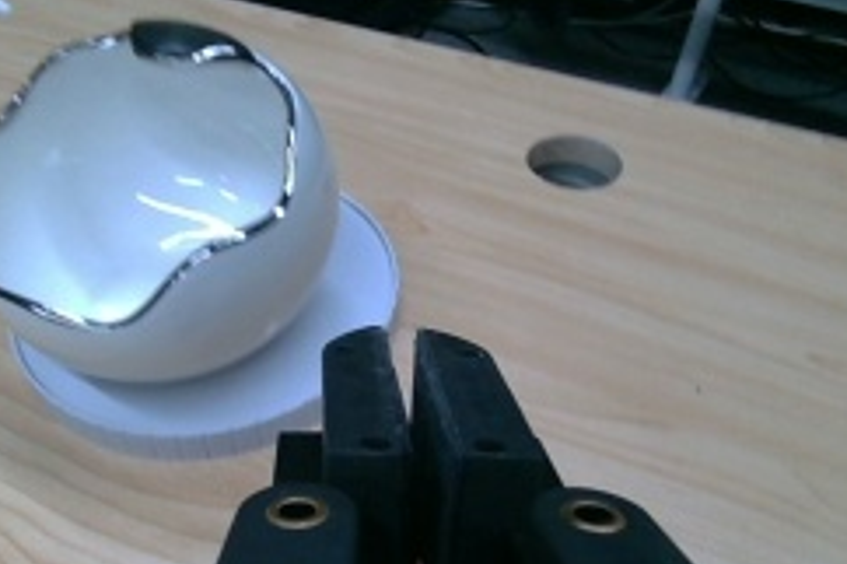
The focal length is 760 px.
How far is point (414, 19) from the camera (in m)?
1.824
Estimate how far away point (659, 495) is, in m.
0.270
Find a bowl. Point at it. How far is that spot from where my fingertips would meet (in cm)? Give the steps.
Where the fingertips would meet: at (398, 412), depth ~ 11.2 cm
Bowl: at (145, 190), depth ~ 31.5 cm
Ahead = object depth - fingertip depth = 31.5 - 11.2 = 20.3 cm
Right of the fingertips ~ -8.9 cm
Down from the fingertips ~ -7.9 cm
Straight-line distance = sqrt(ahead**2 + right**2 + down**2) = sqrt(20.3**2 + (-8.9)**2 + (-7.9)**2) = 23.5 cm
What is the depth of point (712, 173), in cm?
39.3
